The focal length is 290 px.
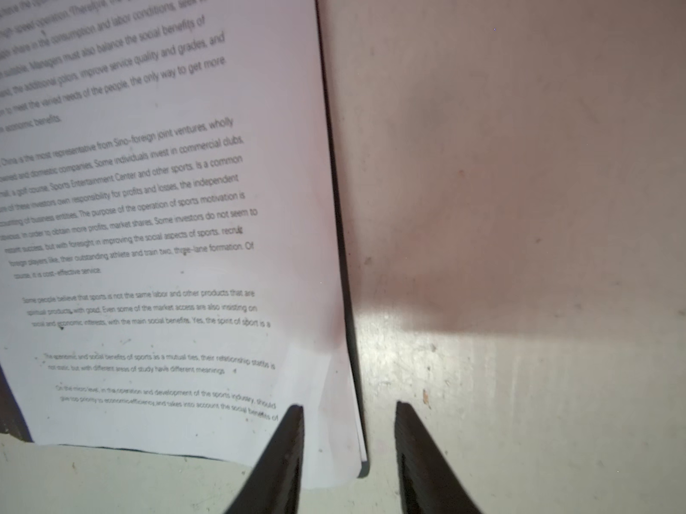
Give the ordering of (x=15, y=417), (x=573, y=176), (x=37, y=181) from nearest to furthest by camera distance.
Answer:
(x=573, y=176) < (x=37, y=181) < (x=15, y=417)

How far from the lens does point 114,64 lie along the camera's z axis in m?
0.115

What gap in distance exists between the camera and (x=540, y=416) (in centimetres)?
11.5

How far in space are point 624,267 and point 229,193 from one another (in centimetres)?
14.5

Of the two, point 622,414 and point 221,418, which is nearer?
point 622,414

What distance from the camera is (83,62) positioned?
118 millimetres

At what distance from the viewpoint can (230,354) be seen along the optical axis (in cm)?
14.1

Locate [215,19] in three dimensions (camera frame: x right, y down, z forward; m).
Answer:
(-0.045, -0.079, 0.103)

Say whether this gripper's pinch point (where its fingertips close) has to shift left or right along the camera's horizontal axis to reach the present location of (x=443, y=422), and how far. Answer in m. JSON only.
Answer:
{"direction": "right", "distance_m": 0.044}

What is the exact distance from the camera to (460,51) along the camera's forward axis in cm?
8.9

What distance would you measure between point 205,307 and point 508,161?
13.7cm

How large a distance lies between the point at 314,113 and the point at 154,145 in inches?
2.77

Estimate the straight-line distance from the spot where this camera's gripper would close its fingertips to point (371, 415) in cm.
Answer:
4.4

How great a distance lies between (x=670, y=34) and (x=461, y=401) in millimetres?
129

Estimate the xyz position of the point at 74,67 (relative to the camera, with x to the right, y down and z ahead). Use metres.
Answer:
(-0.110, -0.073, 0.119)

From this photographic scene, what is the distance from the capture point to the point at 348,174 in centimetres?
10.7

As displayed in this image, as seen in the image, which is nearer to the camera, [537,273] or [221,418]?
[537,273]

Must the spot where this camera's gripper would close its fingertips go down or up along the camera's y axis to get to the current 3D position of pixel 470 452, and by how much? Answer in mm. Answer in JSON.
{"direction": "down", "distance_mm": 31}

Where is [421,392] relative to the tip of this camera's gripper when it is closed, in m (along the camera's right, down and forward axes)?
(0.033, 0.005, 0.029)

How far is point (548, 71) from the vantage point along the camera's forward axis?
8.6cm

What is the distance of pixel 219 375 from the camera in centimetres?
14.6

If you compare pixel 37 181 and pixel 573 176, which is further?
pixel 37 181

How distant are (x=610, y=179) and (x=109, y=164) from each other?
19.1 cm

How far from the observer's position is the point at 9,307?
168 millimetres

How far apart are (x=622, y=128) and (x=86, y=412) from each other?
0.285 m

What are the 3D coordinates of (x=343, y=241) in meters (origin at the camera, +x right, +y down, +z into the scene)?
(0.000, -0.006, 0.114)

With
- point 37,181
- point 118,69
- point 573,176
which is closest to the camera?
point 573,176
